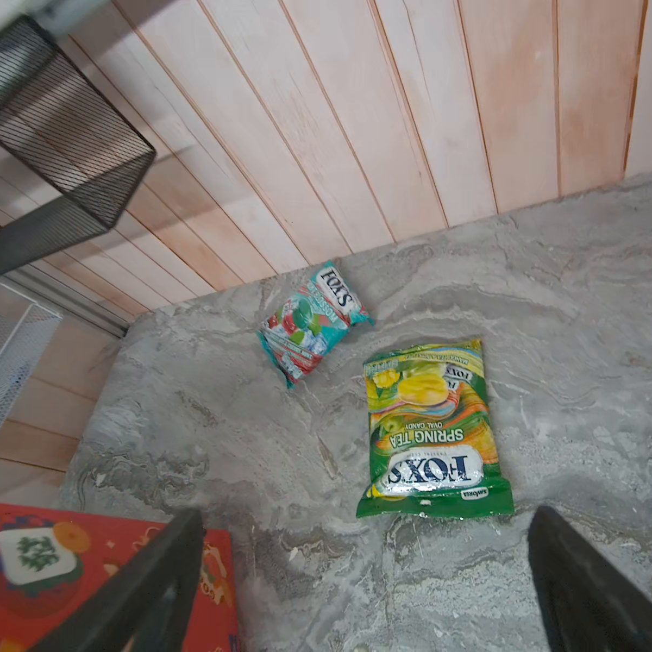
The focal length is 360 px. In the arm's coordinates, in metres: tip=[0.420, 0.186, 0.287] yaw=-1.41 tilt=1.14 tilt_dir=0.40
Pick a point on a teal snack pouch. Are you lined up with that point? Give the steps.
Teal snack pouch: pixel (322, 311)
Going straight down, the gripper lands at: (511, 571)
Gap right in the picture ≈ -0.169 m
Gap up in the picture ≈ 0.270 m
Picture right, in the arm's axes = (cos(yaw), sin(yaw)) = (cos(-1.41), sin(-1.41)) = (0.160, -0.987)
Picture up, in the arm's axes = (-sin(yaw), cos(yaw)) = (0.987, 0.160)
Move = gap right × picture right + gap up × picture up = -0.169 × (0.160, -0.987) + 0.270 × (0.987, 0.160) = (0.239, 0.210) m
New position = tip + move = (0.420, 0.186) + (0.239, 0.210) = (0.659, 0.396) m
Distance to move = √(0.239² + 0.210²) = 0.318 m
Lined up (within 0.02 m)? 0.318 ≥ 0.02, so no
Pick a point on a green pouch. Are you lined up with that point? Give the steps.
Green pouch: pixel (434, 453)
Going straight down, the gripper lands at: (511, 571)
Gap right in the picture ≈ -0.044 m
Gap up in the picture ≈ 0.084 m
Picture right, in the arm's axes = (cos(yaw), sin(yaw)) = (cos(-1.41), sin(-1.41)) = (0.160, -0.987)
Picture up, in the arm's axes = (-sin(yaw), cos(yaw)) = (0.987, 0.160)
Move = gap right × picture right + gap up × picture up = -0.044 × (0.160, -0.987) + 0.084 × (0.987, 0.160) = (0.076, 0.057) m
New position = tip + move = (0.420, 0.186) + (0.076, 0.057) = (0.496, 0.243) m
Distance to move = √(0.076² + 0.057²) = 0.095 m
Lined up (within 0.02 m)? 0.095 ≥ 0.02, so no
